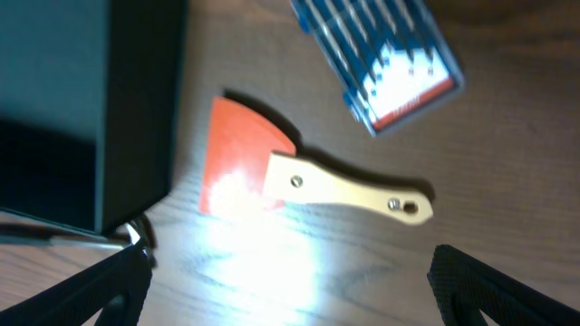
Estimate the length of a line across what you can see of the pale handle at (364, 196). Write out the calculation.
Actual span ≈ 12.9 cm
Opposite edges: (267, 173), (432, 213)
Span in the image = sqrt((432 - 267)^2 + (213 - 173)^2) = 170 px
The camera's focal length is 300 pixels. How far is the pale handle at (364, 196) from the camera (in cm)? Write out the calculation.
Distance = focal length * actual span / span in the image = 300 * 12.9 / 170 = 22.8 cm
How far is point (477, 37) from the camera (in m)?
0.203
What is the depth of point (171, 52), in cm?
22.2
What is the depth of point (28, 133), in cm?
26.9
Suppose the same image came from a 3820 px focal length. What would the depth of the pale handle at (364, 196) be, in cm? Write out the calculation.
Distance = focal length * actual span / span in the image = 3820 * 12.9 / 170 = 289.9 cm
